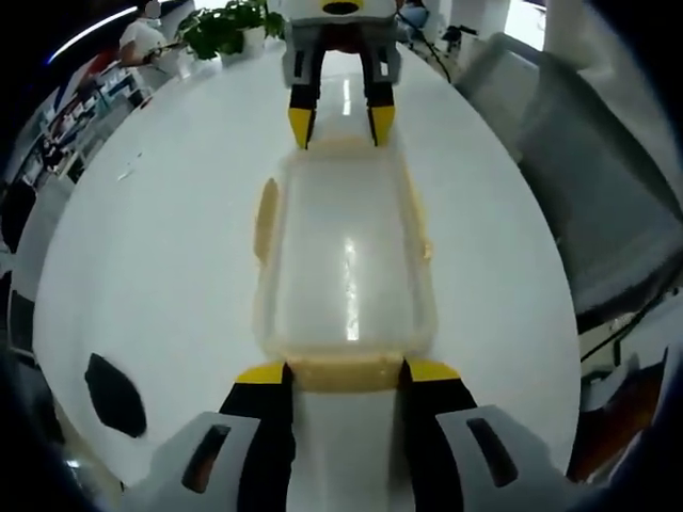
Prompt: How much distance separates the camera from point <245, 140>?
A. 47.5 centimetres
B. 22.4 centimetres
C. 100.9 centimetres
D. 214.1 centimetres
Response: B.

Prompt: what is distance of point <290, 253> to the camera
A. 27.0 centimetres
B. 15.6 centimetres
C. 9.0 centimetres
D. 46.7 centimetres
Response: B.

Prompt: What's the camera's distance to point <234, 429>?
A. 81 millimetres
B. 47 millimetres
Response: B.

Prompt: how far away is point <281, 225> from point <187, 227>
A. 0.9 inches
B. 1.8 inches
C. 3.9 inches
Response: C.

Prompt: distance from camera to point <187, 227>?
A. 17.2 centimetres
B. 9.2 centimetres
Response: A.

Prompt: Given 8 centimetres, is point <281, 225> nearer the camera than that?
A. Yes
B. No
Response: B.

